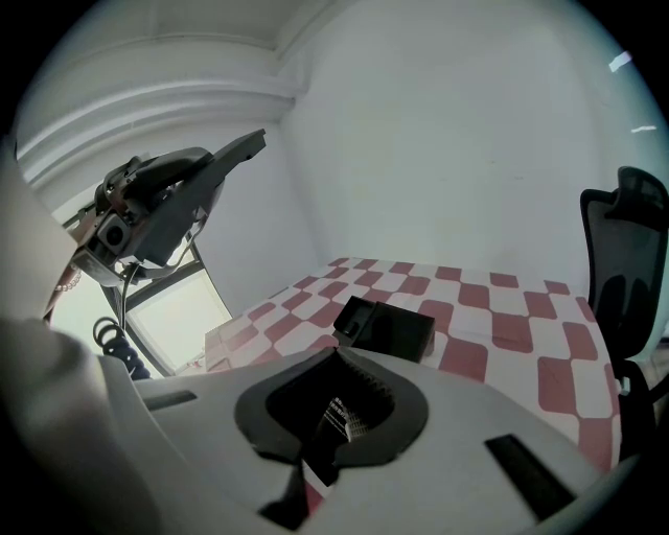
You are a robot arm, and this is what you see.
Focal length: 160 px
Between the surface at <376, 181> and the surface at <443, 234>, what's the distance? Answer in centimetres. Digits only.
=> 54.1
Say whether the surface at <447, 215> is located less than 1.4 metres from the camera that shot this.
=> yes
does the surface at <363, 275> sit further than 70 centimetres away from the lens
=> no
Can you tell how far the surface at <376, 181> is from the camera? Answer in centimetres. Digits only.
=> 94.8
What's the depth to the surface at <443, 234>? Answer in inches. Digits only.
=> 32.4
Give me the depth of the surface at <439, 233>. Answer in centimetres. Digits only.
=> 83.6
